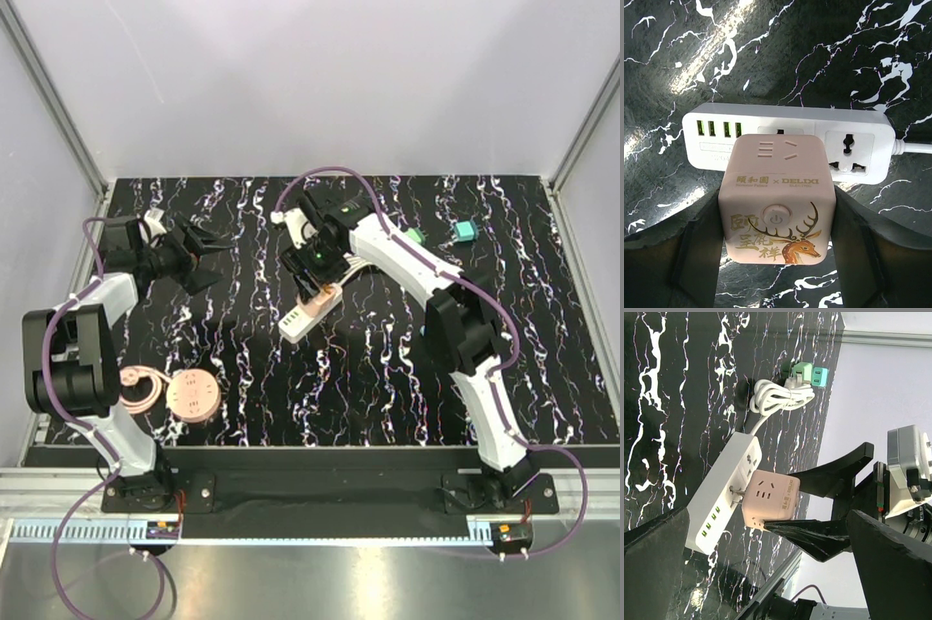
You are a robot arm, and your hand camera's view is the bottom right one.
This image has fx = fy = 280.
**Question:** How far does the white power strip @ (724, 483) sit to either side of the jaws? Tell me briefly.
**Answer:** 0.053 m left, more or less.

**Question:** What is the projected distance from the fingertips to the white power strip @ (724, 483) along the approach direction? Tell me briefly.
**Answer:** Around 0.122 m to go.

